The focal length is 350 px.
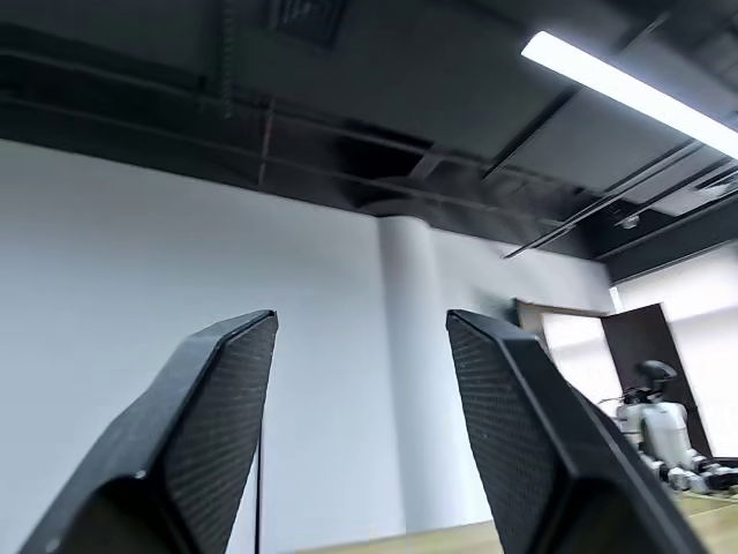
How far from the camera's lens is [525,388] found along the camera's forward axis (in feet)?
0.210

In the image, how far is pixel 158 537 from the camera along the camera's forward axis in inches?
2.40

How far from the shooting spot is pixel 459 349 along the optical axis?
0.306 ft

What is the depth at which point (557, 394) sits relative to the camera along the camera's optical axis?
0.209 feet

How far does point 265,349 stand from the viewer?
0.094m

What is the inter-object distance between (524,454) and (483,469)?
1.9cm

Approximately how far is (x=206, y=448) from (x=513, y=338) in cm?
6.6

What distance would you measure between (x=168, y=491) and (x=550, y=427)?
0.214 ft

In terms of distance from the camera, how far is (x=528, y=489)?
0.064 m

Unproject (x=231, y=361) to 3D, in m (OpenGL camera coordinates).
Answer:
(-0.029, -0.014, -0.076)

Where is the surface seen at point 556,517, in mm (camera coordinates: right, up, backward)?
(31, -36, -57)

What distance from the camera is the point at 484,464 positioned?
3.13 inches

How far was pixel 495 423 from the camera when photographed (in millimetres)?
74

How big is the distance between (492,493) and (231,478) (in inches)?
2.26

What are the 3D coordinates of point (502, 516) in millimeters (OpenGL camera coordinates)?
(28, -45, -73)

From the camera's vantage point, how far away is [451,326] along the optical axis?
9.8 cm
